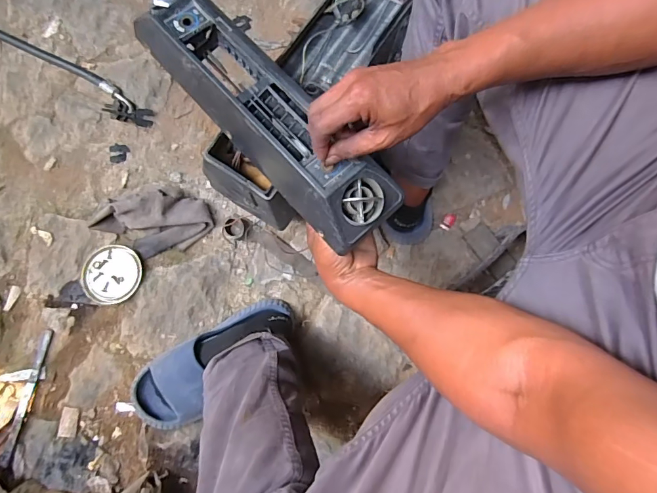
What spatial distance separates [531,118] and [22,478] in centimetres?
88.3

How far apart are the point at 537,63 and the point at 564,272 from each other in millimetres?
184

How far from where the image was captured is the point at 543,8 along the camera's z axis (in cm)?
36.6

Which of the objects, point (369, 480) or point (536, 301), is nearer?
point (369, 480)

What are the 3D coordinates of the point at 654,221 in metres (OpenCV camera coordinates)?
(0.243, -0.020, 0.342)

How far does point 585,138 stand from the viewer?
16.68 inches

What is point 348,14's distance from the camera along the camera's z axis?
56.1 centimetres

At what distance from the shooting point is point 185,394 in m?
0.655

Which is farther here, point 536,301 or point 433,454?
point 536,301

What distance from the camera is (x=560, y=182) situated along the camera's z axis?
16.91 inches

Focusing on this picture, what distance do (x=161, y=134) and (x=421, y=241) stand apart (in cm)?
54.8

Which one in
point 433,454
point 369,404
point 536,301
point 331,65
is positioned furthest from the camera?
point 369,404

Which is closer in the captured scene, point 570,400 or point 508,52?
point 570,400

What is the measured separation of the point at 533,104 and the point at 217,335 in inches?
20.94

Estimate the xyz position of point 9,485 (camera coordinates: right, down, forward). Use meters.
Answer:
(-0.494, 0.369, 0.638)

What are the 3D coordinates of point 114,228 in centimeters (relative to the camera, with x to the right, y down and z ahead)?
(-39.4, -3.4, 74.7)

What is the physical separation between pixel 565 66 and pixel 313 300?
522 millimetres

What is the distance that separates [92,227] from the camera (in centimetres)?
73.9

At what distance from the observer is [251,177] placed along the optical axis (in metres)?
0.551

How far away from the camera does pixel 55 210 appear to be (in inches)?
29.68

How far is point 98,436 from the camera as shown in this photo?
698 mm

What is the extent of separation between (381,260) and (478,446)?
0.463 meters

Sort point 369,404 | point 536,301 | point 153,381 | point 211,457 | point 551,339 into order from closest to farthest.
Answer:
point 551,339
point 536,301
point 211,457
point 153,381
point 369,404
